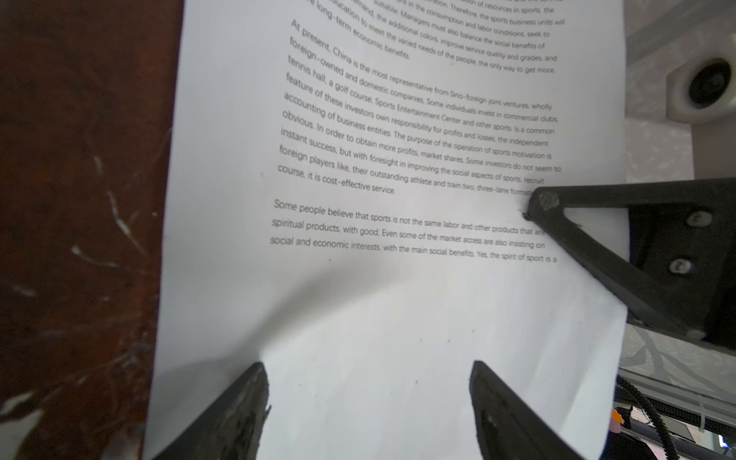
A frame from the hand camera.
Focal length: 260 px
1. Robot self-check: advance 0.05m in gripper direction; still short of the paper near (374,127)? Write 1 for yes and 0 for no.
1
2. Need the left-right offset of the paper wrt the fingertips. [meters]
Close to 0.005m to the right.
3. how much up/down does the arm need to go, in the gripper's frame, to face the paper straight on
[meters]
0.074m up in the wrist view.
